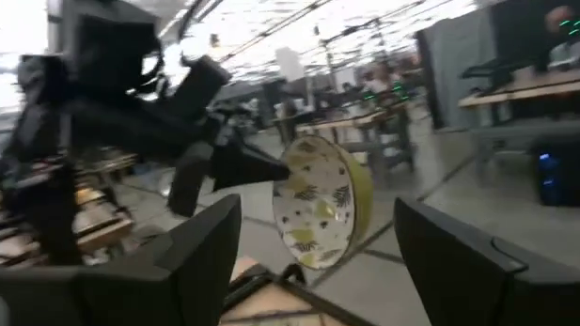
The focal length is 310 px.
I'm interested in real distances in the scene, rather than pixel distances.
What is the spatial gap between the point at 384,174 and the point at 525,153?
1427 mm

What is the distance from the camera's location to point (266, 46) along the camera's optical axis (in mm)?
4365

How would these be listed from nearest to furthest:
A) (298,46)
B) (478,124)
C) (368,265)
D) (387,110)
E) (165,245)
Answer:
(165,245), (368,265), (478,124), (387,110), (298,46)

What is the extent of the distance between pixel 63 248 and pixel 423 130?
4.17 m

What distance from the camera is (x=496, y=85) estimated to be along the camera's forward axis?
293.7 centimetres

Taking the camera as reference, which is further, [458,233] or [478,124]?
[478,124]

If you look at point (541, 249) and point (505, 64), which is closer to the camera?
point (541, 249)

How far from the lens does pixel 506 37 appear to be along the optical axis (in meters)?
2.97

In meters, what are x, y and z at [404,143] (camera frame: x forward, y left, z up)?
(3.743, -1.403, 0.242)

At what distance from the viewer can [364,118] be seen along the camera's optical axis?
3.57m

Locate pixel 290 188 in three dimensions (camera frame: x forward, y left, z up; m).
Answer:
(0.338, 0.000, -0.028)

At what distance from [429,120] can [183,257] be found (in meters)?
4.38

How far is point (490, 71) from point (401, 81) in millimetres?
1104

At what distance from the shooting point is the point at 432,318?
83mm

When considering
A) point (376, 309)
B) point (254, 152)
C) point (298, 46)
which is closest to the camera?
point (254, 152)

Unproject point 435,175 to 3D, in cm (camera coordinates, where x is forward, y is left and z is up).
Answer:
(342.5, -163.4, -13.6)

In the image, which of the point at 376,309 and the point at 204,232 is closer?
the point at 204,232

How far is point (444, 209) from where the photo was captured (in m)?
2.64

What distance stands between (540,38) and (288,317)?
136.32 inches

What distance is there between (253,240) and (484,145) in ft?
8.13

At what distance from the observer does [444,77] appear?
3745 mm

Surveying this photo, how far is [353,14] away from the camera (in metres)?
3.98

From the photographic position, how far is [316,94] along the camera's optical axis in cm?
420.2
